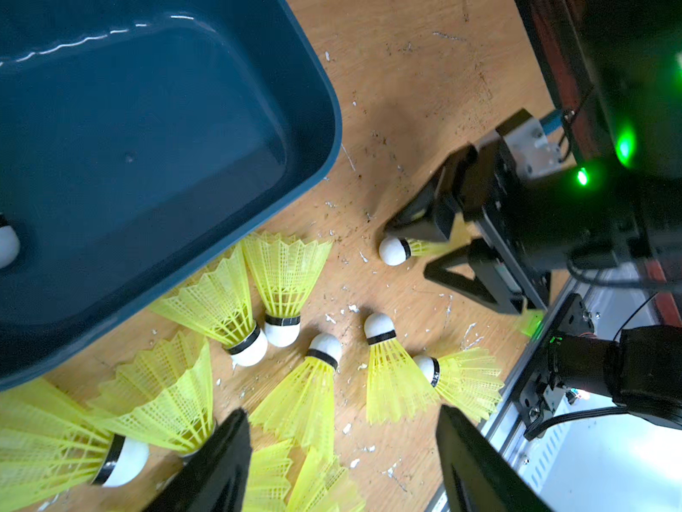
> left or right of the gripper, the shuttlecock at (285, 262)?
The shuttlecock at (285, 262)? left.
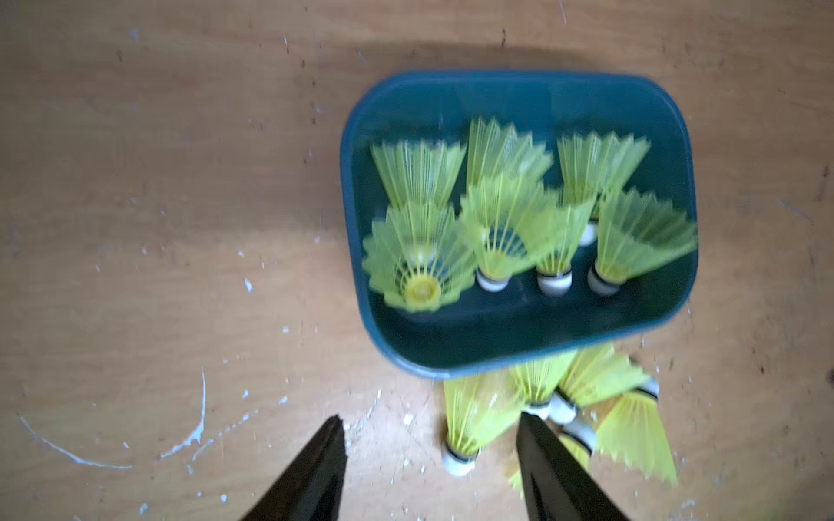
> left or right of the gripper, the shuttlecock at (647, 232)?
The shuttlecock at (647, 232)? right.
